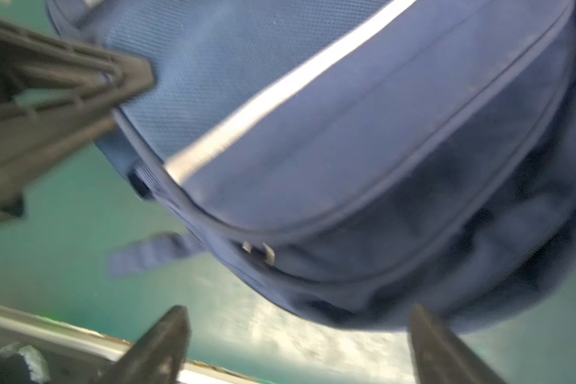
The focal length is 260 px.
The fingertips would draw even with the bag at 363,134 after a forward move of 4.3cm.
In the gripper's camera frame, the direction toward the bag at 363,134 is up.
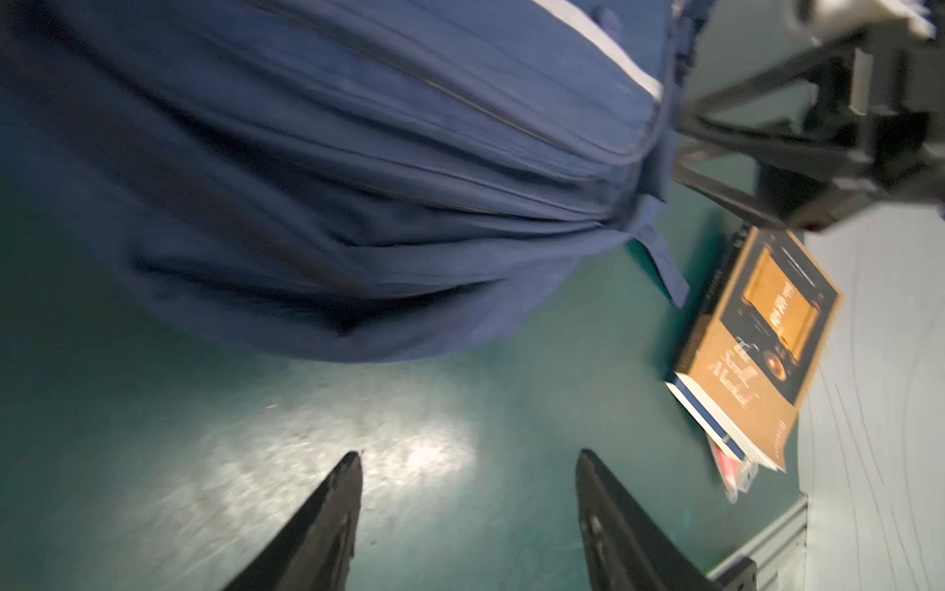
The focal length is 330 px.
The fingertips would draw even with the bag at 339,179 after a forward move of 6.5cm.
In the gripper's camera frame, the direction toward the bag at 339,179 is up.
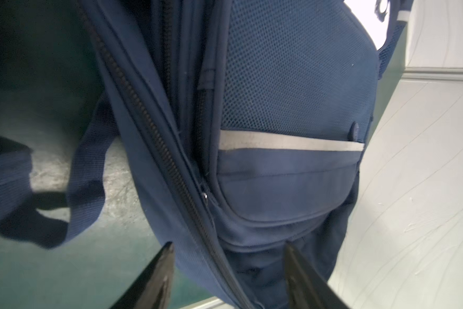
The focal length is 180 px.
The fingertips would draw even with the bag at 236,101 after a forward move of 3.3cm.
In the gripper's camera frame, the direction toward the bag at 236,101 is up.
